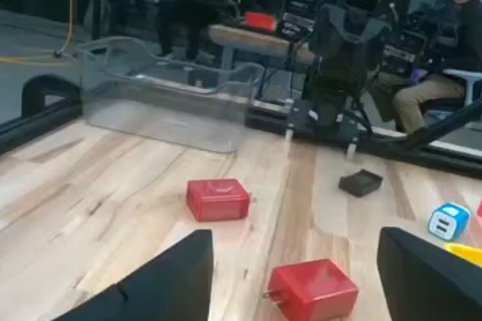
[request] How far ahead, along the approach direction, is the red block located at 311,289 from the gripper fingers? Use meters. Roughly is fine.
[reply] Close to 0.19 meters.
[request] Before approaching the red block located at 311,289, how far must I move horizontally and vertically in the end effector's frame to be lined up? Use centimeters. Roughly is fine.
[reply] Go 3 centimeters to the right and 15 centimeters down.
